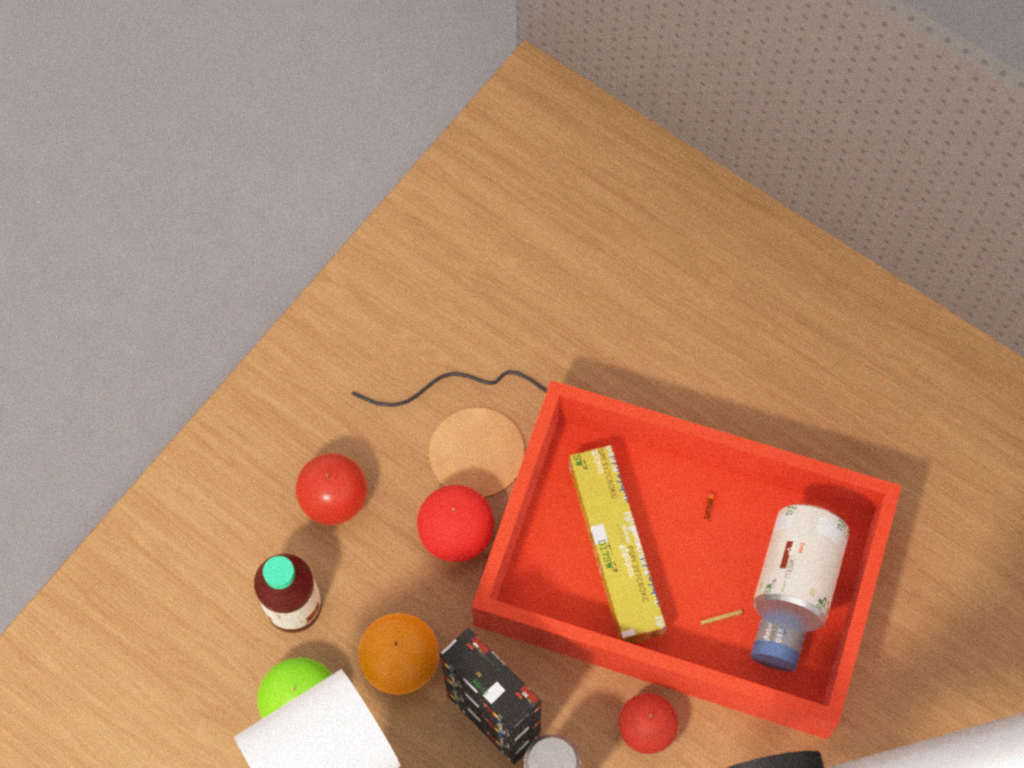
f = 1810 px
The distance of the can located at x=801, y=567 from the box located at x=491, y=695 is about 0.34m.
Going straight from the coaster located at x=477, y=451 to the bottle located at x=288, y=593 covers 0.28m.
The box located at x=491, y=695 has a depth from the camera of 1.68m.
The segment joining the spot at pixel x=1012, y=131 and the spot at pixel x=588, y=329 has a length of 0.53m.
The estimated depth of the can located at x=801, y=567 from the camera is 1.78m.
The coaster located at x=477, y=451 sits 1.96m from the camera.
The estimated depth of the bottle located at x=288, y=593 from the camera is 1.80m.
